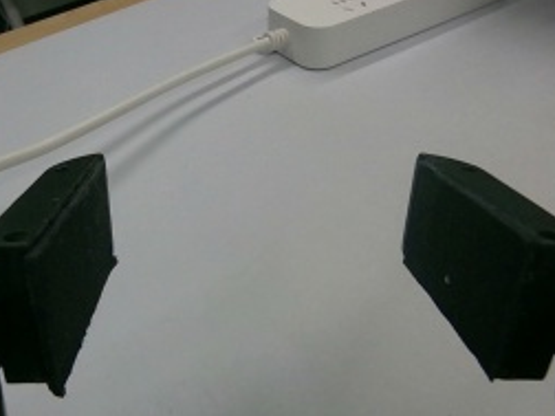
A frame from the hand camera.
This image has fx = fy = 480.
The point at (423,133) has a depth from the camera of 11 in.
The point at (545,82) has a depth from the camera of 13 in.
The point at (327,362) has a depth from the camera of 7 in.
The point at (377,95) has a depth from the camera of 12 in.
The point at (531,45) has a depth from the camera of 14 in.
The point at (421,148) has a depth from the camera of 11 in.
